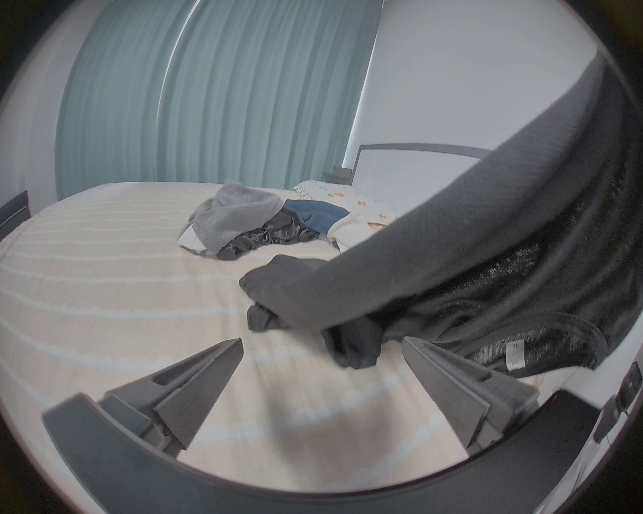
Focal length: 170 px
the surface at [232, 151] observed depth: 47.6 inches
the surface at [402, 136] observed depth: 31.8 inches
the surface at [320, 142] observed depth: 55.2 inches
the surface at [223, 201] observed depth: 13.2 inches
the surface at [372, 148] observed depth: 41.0 inches
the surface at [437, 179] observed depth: 24.1 inches
